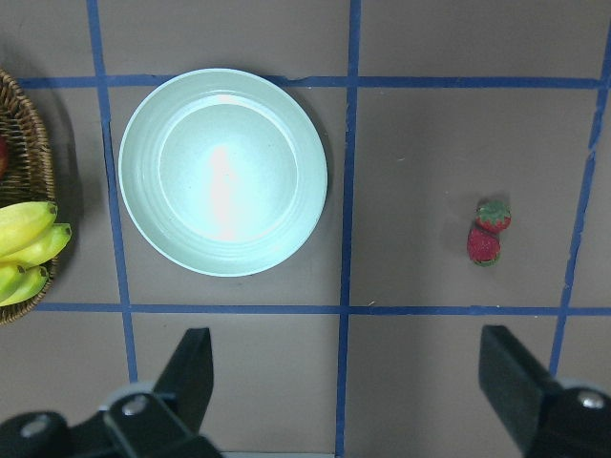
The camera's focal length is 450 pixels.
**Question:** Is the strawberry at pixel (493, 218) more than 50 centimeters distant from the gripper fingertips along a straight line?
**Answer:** No

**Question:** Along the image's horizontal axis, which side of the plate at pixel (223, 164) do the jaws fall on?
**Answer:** Right

